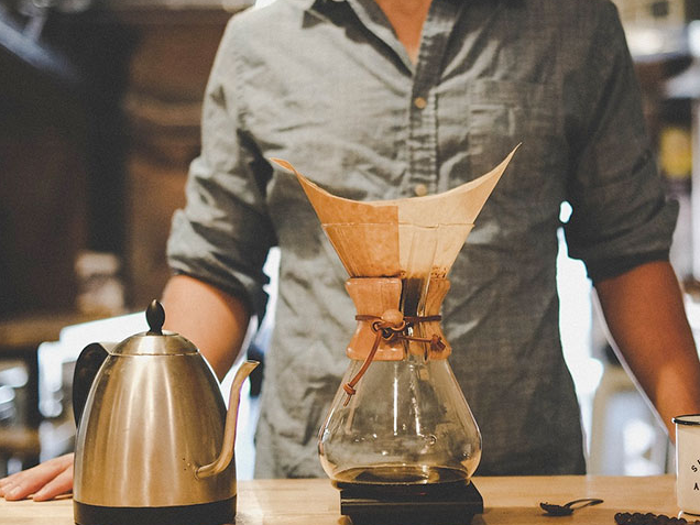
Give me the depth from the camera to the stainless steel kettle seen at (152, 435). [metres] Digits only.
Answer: 1.34
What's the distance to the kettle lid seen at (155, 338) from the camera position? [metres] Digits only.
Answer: 1.38
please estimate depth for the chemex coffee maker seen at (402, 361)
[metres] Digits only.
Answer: 1.35
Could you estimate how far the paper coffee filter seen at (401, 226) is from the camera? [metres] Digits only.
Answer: 1.33
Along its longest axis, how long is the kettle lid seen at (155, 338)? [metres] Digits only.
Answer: 0.07
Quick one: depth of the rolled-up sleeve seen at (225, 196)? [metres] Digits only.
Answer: 1.87
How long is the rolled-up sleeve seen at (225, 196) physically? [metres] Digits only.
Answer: 0.32
